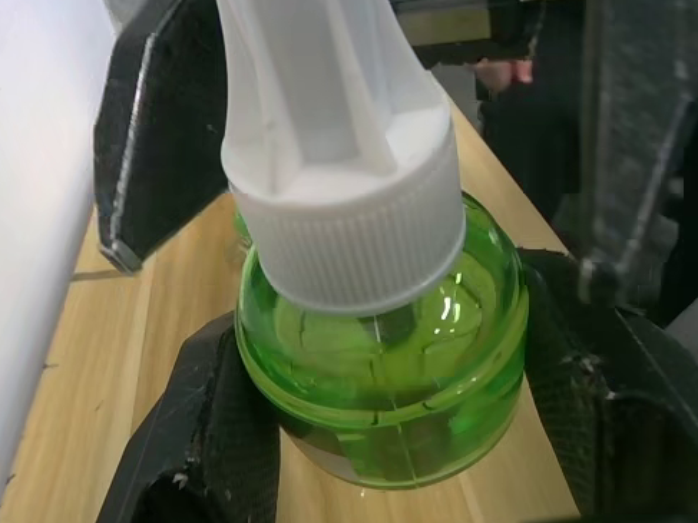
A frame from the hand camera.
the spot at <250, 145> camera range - 6.0 cm
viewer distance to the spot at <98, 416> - 25.4 cm
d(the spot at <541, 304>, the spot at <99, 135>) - 6.0 cm
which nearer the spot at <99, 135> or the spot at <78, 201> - the spot at <99, 135>
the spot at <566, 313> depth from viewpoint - 7.1 cm
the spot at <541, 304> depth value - 7.4 cm
